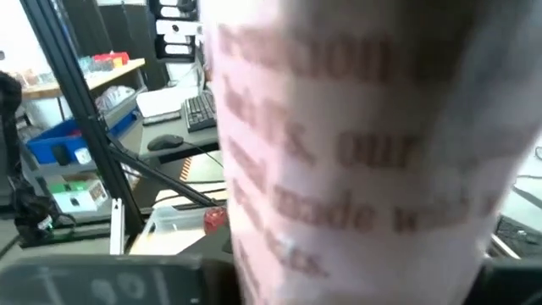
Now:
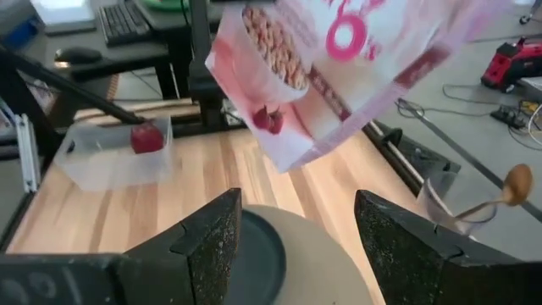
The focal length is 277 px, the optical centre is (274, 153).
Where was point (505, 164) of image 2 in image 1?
out of view
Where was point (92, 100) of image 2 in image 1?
[172, 184]
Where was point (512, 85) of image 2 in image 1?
out of view
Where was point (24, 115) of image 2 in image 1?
[119, 199]
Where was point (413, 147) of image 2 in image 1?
[514, 228]
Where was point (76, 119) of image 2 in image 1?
[157, 200]
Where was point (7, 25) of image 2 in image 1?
[117, 117]
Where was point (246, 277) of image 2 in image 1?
out of view
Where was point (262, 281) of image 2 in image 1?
out of view
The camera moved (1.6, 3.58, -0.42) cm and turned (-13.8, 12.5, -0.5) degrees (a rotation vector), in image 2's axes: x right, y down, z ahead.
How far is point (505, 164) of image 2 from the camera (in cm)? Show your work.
Match in image 1: out of view, so can't triangulate
Estimated depth: about 193.4 cm
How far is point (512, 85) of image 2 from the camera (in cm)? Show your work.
Match in image 1: out of view, so can't triangulate
Estimated depth: about 273.9 cm
